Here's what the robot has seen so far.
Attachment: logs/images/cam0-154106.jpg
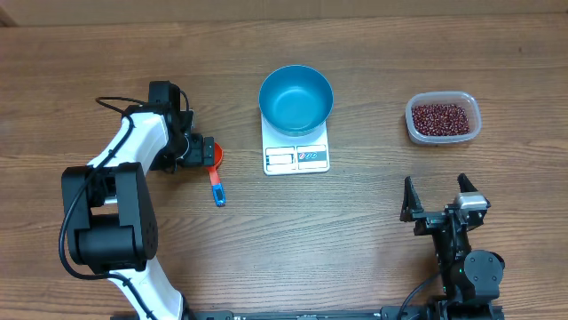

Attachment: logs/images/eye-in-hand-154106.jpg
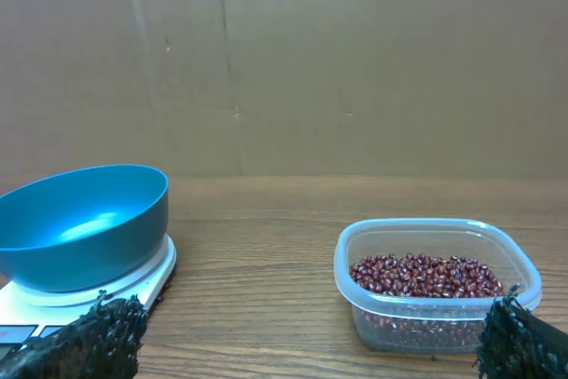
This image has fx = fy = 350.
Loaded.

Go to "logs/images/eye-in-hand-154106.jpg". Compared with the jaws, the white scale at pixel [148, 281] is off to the left.
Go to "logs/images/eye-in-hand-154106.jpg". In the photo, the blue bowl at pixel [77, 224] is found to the left of the gripper.
